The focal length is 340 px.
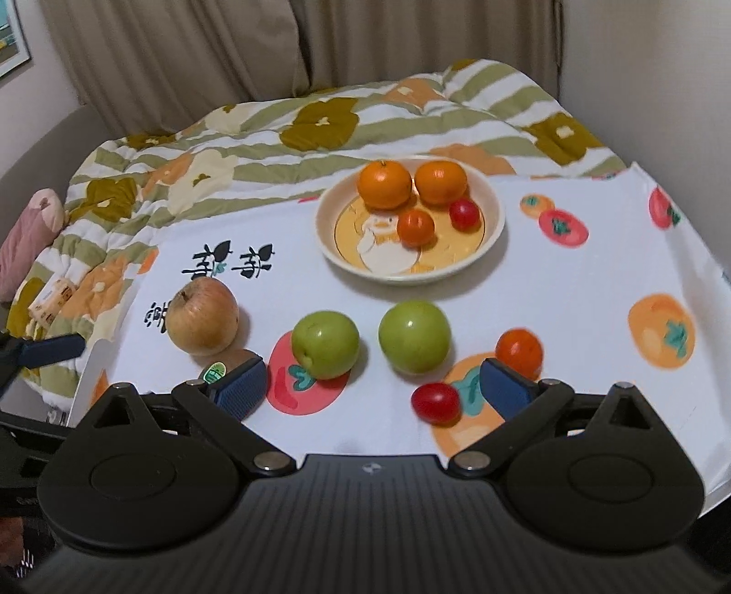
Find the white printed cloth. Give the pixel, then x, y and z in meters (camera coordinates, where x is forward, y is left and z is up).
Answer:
(571, 293), at (0.279, -0.189, -0.012)

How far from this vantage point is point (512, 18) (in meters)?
0.962

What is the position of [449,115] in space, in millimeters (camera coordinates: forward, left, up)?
(804, -210, 434)

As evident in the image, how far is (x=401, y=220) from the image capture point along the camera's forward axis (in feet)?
1.068

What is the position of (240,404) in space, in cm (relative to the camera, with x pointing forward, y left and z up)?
(10.0, 4.2, -4.0)

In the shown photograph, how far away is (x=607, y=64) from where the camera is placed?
74.2cm

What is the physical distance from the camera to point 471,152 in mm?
731

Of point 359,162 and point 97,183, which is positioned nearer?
point 359,162

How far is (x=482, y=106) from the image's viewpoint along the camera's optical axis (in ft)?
3.037

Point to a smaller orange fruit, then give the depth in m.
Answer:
[415, 227], 0.319 m

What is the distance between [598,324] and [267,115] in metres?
1.164

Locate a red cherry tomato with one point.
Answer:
[465,214]

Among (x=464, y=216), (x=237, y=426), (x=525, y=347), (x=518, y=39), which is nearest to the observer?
(x=237, y=426)

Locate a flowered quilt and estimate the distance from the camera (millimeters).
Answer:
(283, 151), 906 millimeters

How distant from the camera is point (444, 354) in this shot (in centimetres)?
23.6

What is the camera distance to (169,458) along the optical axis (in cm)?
5.0

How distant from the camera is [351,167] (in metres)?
0.785

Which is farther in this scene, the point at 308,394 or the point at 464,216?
the point at 464,216

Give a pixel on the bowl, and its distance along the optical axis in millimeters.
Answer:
(496, 215), 317 millimeters

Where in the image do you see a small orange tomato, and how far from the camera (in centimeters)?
(520, 351), 22.4 centimeters

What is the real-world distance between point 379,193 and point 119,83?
62.16 inches

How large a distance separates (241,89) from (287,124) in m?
0.418

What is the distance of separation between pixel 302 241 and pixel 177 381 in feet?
0.676
